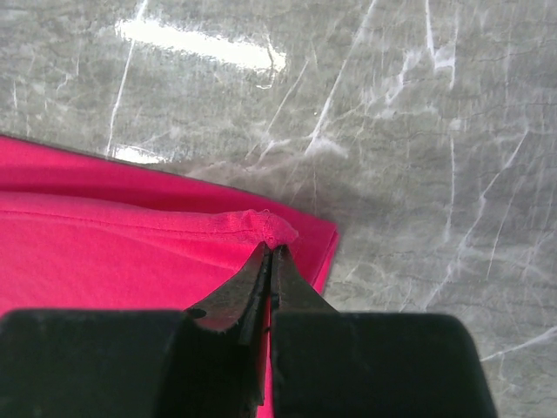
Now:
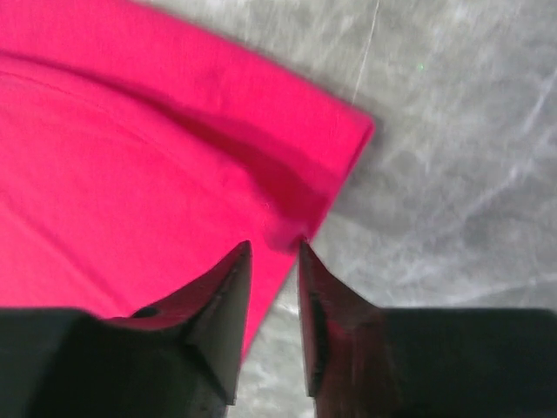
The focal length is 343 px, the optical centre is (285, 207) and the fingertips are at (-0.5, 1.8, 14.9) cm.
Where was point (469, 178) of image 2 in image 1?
[417, 278]
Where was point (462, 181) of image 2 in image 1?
[413, 280]
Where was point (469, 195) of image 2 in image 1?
[422, 289]
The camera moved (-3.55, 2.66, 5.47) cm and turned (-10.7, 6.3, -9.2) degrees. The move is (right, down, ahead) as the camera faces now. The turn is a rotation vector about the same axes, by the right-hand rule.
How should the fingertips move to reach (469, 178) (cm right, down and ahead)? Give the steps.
Match in image 1: (417, 278)
Lens distortion: small
With the camera's turn undone = (417, 278) rotated by (10.7, -6.3, 9.2) degrees = (366, 228)
Parallax in x = 366 - 469 = -103 px
Pixels from centre = 366 - 285 = 81 px
Depth = (focal length * move right - pixels from centre * move ahead) / parallax = (343 * (-3.55) - 81 * 5.47) / (-103) = (-1217.65 - 443.07) / (-103) = -1660.72 / (-103) = 16.1 cm
Right of the camera = (x - centre x) * depth / focal length = (469 - 285) * 16.1 / 343 = 8.6 cm
Down from the camera = (y - centre y) * depth / focal length = (178 - 207) * 16.1 / 343 = -1.4 cm
Offset = (right, down, depth) - fingertips = (8.6, -1.4, 16.1) - (-0.5, 1.8, 14.9) = (9.1, -3.2, 1.2) cm
Is that point where the fingertips would close? no
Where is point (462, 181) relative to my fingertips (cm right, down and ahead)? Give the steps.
Match in image 1: (413, 280)
Lens distortion: small
With the camera's turn undone = (413, 280) rotated by (10.7, -6.3, 9.2) degrees = (362, 229)
Parallax in x = 362 - 462 = -100 px
Pixels from centre = 362 - 285 = 77 px
Depth = (focal length * move right - pixels from centre * move ahead) / parallax = (343 * (-3.55) - 77 * 5.47) / (-100) = (-1217.65 - 421.19) / (-100) = -1638.84 / (-100) = 16.4 cm
Right of the camera = (x - centre x) * depth / focal length = (462 - 285) * 16.4 / 343 = 8.5 cm
Down from the camera = (y - centre y) * depth / focal length = (181 - 207) * 16.4 / 343 = -1.2 cm
Offset = (right, down, depth) - fingertips = (8.5, -1.2, 16.4) - (-0.5, 1.8, 14.9) = (9.0, -3.0, 1.5) cm
Is that point where the fingertips would close? no
